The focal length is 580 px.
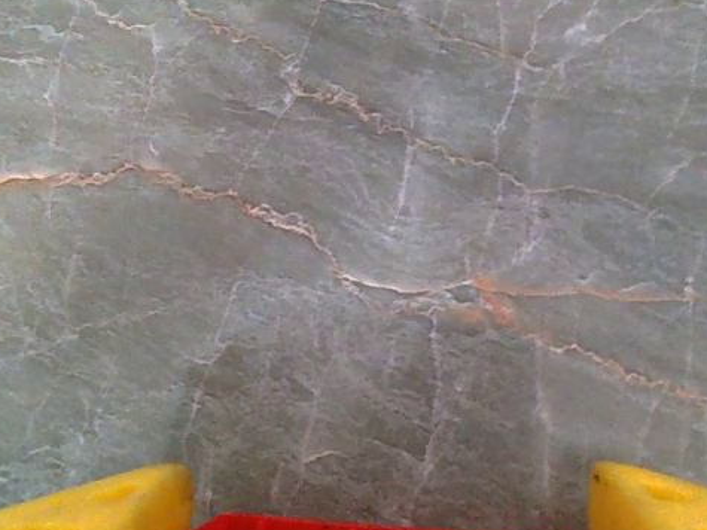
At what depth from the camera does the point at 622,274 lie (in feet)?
0.333

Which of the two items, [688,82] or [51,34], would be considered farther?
[51,34]

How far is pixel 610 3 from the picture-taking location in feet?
0.369

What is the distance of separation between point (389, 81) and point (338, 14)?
0.019m

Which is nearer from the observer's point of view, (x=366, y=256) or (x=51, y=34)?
(x=366, y=256)

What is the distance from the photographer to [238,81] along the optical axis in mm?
122

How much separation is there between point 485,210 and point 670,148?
0.036 metres

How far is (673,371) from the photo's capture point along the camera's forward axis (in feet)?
0.318

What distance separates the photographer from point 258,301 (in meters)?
0.111

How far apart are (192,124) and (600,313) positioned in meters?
0.088

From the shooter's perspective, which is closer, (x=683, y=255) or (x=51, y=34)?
(x=683, y=255)

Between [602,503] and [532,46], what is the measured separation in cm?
8.4

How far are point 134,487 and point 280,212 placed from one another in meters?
0.055

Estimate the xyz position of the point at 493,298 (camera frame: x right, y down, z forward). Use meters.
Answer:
(0.025, 0.006, 0.104)

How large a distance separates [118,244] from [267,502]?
5.8 centimetres

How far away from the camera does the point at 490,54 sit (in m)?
0.114

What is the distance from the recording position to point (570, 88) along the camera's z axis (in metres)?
0.110

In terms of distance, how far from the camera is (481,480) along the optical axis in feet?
0.323

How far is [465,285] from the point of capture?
10.6cm

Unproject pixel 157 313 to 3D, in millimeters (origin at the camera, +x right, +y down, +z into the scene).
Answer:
(-38, 9, 114)

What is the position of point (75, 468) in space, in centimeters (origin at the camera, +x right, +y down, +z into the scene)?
(-5.2, 3.8, 11.0)
